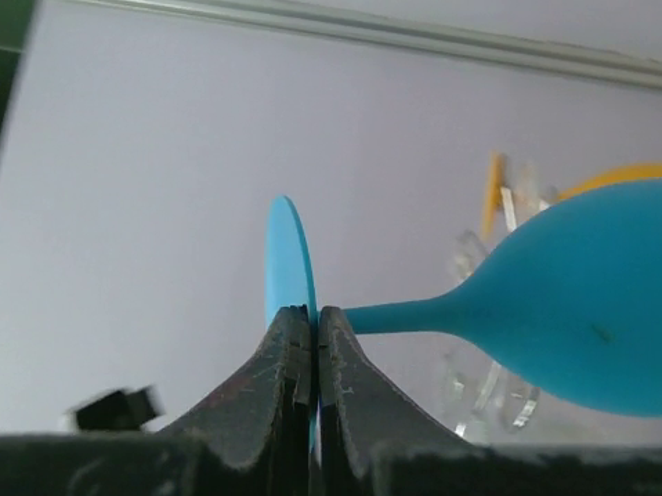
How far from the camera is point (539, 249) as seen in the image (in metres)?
0.17

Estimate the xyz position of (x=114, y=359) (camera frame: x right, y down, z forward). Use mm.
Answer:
(-271, 140, 750)

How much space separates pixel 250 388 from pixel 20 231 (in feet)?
2.60

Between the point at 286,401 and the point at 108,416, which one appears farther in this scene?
the point at 108,416

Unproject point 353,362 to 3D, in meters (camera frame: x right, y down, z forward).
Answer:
(0.004, 0.020, 0.104)

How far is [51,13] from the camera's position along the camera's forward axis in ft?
2.69

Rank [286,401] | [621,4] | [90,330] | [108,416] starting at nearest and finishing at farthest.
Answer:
[286,401]
[108,416]
[621,4]
[90,330]

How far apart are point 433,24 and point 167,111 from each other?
369 mm

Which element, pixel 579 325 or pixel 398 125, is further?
pixel 398 125

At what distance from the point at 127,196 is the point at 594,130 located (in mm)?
622

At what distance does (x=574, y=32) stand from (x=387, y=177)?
0.29 meters

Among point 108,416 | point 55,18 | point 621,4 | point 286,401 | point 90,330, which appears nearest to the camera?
point 286,401

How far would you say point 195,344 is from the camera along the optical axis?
75.0 cm

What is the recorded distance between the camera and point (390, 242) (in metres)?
0.77

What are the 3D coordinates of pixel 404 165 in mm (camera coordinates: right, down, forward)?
(96, -108, 779)

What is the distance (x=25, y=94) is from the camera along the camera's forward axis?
31.69 inches

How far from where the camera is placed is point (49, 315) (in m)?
0.76

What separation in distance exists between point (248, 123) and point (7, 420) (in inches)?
18.99

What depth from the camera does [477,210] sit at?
0.77m

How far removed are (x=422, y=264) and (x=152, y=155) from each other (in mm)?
380

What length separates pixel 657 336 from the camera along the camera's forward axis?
16.2 cm

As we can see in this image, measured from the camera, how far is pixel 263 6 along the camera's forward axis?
0.79 metres
